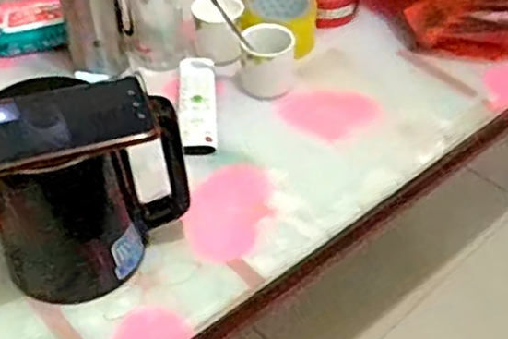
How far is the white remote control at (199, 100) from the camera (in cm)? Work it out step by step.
Edges: (194, 57), (198, 155)
Actual size across the line of sight ≈ 11.6 cm
Size in the image = √((198 - 194)² + (155 - 57)²) = 98 px
Focal length ≈ 670 px
Distance = focal length × actual size / size in the image = 670 × 11.6 / 98 = 79.3 cm
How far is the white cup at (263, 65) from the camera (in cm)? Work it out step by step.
Edges: (266, 23), (266, 99)
Actual size across the line of sight ≈ 9.1 cm
Size in the image = 99 - 23 = 76 px
Distance = focal length × actual size / size in the image = 670 × 9.1 / 76 = 80.2 cm
